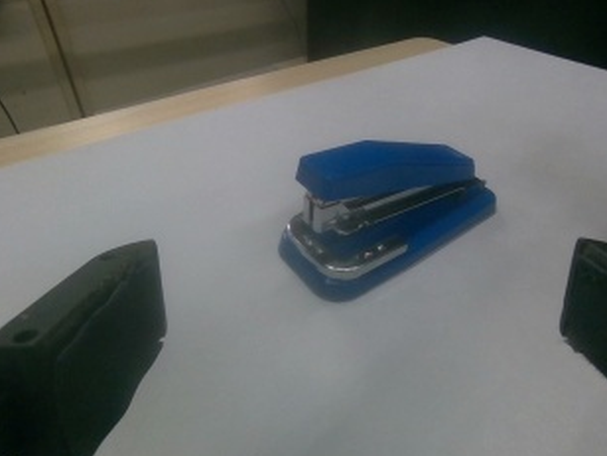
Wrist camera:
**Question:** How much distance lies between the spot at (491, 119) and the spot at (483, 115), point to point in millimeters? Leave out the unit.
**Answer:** 9

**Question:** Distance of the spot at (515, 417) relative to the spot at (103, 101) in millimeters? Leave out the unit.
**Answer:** 1490

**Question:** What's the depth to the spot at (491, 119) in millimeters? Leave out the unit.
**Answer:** 366

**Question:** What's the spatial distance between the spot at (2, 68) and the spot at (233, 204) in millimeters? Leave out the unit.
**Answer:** 1241

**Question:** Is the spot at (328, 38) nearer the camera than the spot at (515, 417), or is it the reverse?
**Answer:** spot at (515, 417)

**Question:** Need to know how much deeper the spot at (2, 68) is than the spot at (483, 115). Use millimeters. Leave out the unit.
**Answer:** 790

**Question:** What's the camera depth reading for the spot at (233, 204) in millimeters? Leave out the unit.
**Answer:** 271

